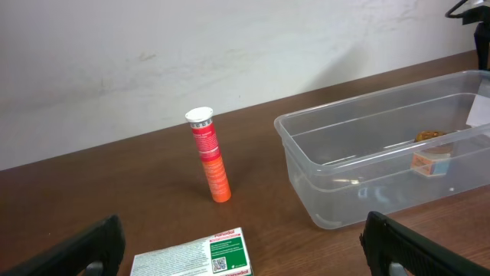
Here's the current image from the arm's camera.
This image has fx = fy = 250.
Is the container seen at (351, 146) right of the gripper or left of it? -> Right.
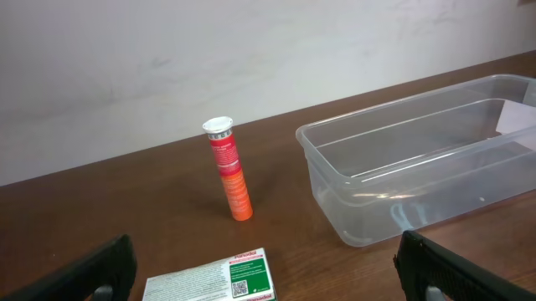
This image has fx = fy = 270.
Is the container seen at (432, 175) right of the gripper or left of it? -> Right.
